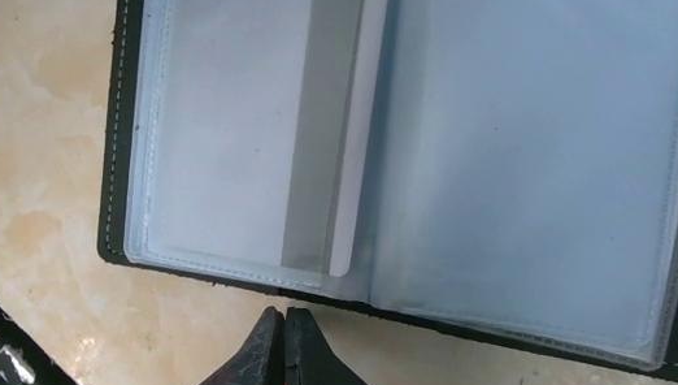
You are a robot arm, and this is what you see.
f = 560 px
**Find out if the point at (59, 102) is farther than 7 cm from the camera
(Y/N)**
Y.

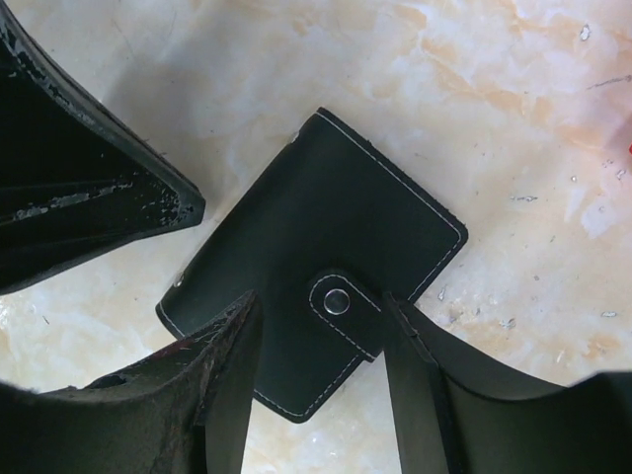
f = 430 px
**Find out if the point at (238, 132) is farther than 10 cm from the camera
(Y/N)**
Y.

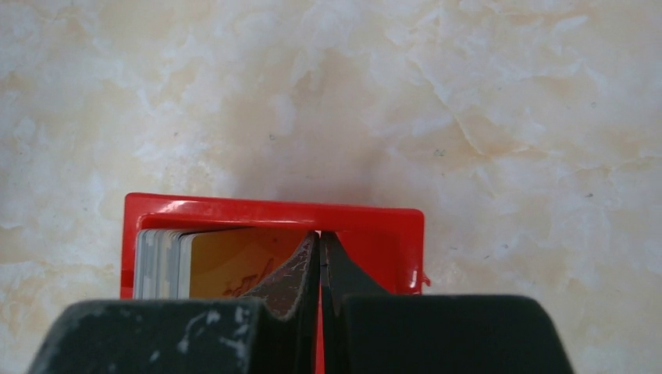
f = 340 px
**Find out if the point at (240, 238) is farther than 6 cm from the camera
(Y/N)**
Y.

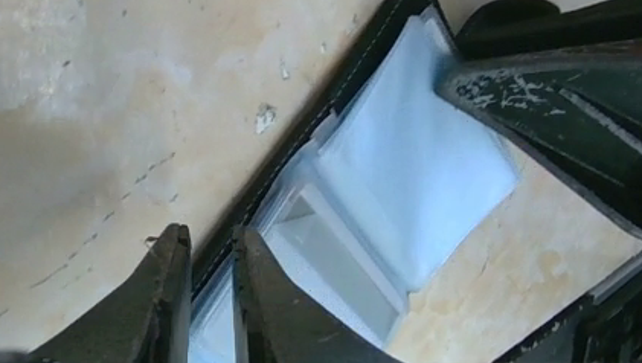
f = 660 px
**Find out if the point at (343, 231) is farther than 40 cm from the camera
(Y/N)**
N.

